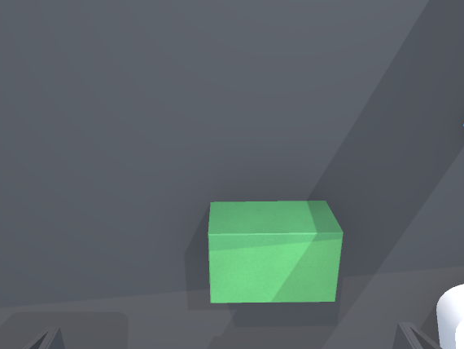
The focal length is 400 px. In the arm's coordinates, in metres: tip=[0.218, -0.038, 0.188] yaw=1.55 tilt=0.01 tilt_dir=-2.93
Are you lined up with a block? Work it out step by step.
Block: pixel (273, 252)
Spot straight below the gripper: (226, 179)
Gap right in the image ≈ 0.021 m
Gap up in the image ≈ -0.024 m
Image right, in the arm's axes = (cos(yaw), sin(yaw)) = (cos(1.55), sin(1.55)) = (0.021, 1.000)
Image up, in the arm's axes = (-sin(yaw), cos(yaw)) = (-1.000, 0.021)
Move = gap right * image right + gap up * image up = 0.021 * (0.021, 1.000) + (-0.024) * (-1.000, 0.021) = (0.024, 0.020) m
Goal = tip + move = (0.218, -0.038) + (0.024, 0.020) = (0.242, -0.018) m
Length of the move = sqrt(0.024^2 + 0.020^2) = 0.031 m
Lined up (within 0.02 m)? 0.031 >= 0.02, so no
